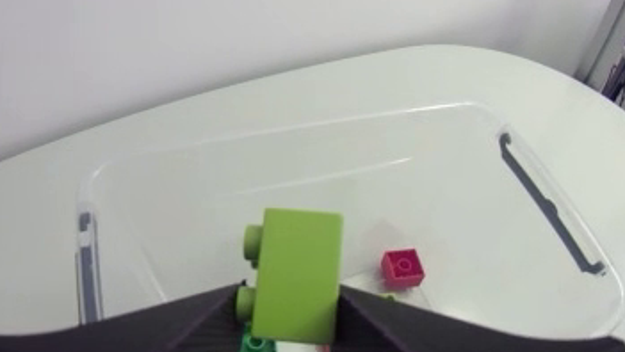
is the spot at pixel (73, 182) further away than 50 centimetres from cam No.
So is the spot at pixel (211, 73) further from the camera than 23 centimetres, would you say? Yes.
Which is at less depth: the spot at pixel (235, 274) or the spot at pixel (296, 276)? The spot at pixel (296, 276).
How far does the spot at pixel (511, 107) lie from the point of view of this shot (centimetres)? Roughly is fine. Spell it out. Sixty-one centimetres.
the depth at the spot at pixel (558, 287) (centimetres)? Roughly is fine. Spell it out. Twenty-three centimetres.
